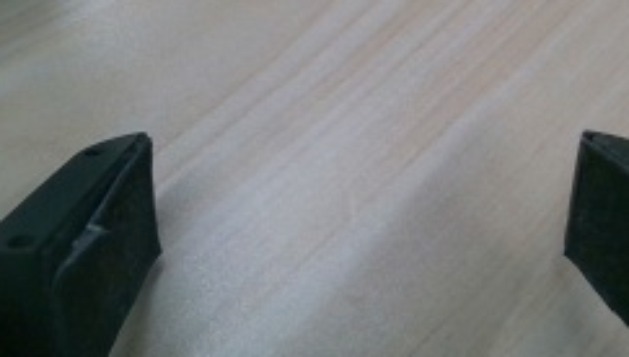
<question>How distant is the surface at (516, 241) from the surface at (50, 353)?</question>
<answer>Around 87 millimetres</answer>
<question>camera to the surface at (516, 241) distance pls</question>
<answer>Around 115 millimetres</answer>
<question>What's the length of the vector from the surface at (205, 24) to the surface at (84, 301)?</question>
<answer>Around 80 millimetres</answer>
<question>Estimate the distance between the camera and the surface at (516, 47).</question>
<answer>Around 139 millimetres</answer>
